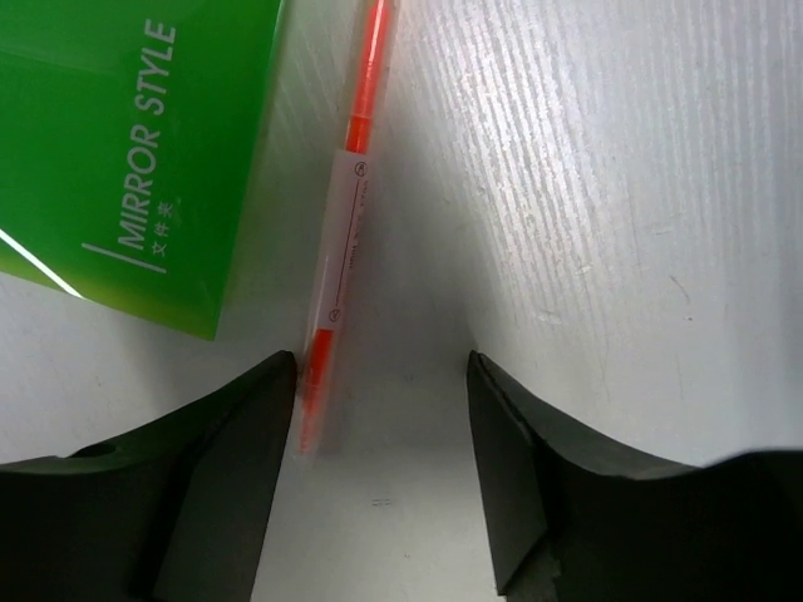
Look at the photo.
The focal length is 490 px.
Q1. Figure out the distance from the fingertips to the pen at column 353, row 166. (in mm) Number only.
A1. 58

